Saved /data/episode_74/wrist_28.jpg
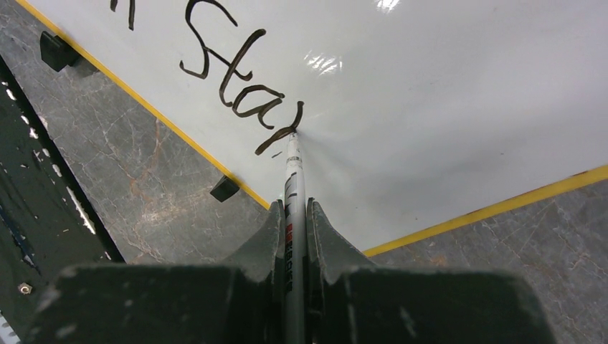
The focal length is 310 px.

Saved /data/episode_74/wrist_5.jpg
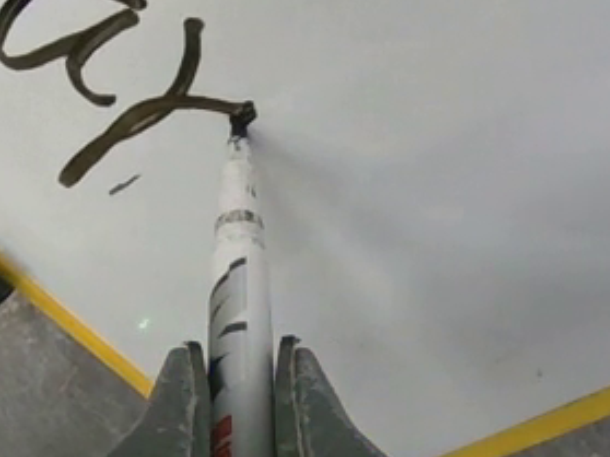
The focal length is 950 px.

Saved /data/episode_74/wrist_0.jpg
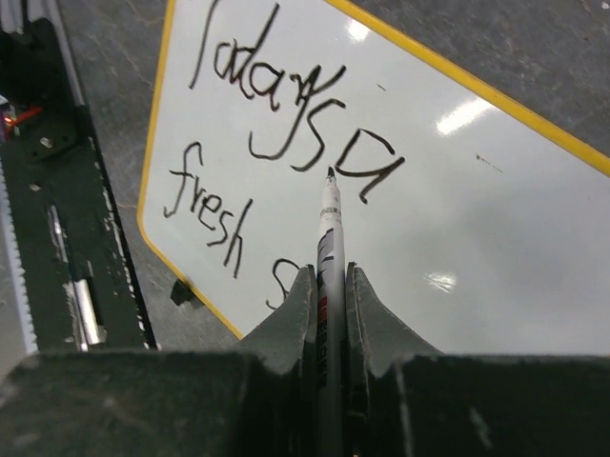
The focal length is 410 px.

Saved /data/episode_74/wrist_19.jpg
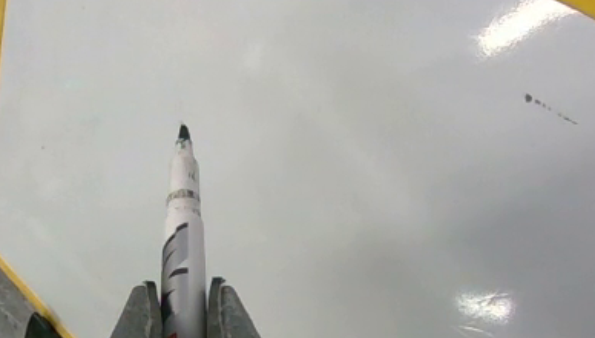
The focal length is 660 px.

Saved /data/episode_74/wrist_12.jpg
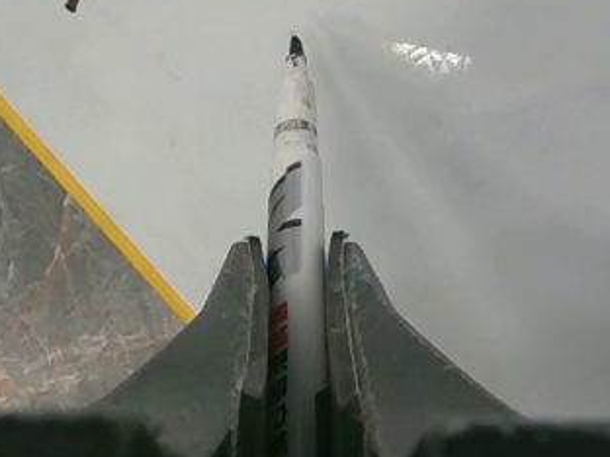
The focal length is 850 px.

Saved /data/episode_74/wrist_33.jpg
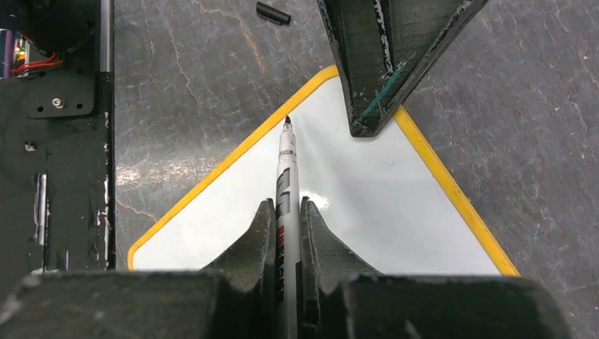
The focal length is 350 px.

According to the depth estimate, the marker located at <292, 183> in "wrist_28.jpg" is 14.9 centimeters from the camera.
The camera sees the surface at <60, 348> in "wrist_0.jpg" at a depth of 43.8 centimeters.
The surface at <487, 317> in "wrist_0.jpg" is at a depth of 21.7 centimeters.
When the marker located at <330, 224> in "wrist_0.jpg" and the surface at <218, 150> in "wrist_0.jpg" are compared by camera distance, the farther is the surface at <218, 150> in "wrist_0.jpg".
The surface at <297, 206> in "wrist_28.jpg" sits 12.8 centimeters from the camera.
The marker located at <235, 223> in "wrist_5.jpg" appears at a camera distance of 15.8 centimeters.
